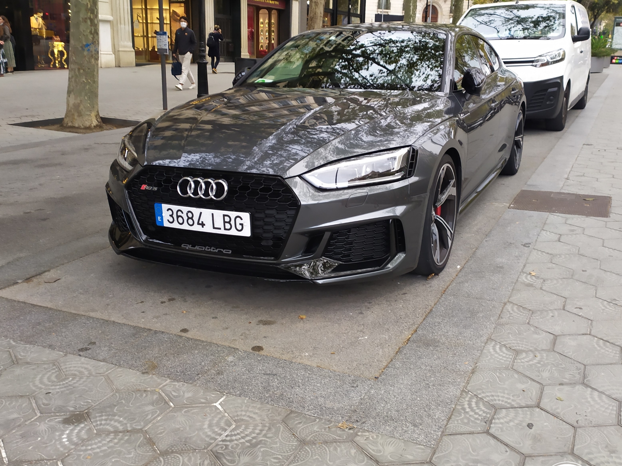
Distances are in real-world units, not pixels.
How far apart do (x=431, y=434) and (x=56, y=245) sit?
3.11 metres

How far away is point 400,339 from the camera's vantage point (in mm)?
3051

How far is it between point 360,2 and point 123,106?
113ft

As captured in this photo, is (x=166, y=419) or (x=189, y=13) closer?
(x=166, y=419)

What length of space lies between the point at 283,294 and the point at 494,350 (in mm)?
1199

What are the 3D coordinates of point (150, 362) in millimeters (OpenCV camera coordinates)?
(-695, 566, 2817)

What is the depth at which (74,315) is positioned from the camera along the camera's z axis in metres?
3.30

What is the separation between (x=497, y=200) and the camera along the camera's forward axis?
223 inches

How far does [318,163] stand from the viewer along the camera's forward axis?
3.03 metres

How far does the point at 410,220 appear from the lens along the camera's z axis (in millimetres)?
3213

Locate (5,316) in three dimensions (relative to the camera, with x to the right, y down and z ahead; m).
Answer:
(-1.54, 0.42, 3.29)

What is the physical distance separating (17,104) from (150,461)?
1119 cm

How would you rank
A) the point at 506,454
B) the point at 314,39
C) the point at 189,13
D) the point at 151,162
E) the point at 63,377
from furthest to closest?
the point at 189,13 > the point at 314,39 > the point at 151,162 > the point at 63,377 > the point at 506,454

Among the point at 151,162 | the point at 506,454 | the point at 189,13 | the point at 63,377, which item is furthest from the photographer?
the point at 189,13

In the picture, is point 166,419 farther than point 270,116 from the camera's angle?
No

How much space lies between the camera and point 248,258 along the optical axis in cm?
310

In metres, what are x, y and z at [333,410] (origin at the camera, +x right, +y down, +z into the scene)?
(0.09, 0.68, 2.47)

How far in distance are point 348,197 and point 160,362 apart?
3.69 feet

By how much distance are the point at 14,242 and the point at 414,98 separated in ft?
9.46

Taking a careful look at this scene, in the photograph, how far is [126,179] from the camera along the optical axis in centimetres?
337

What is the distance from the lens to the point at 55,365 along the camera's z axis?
279cm

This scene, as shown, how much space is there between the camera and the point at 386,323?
3218 millimetres

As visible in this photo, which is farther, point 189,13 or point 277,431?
point 189,13
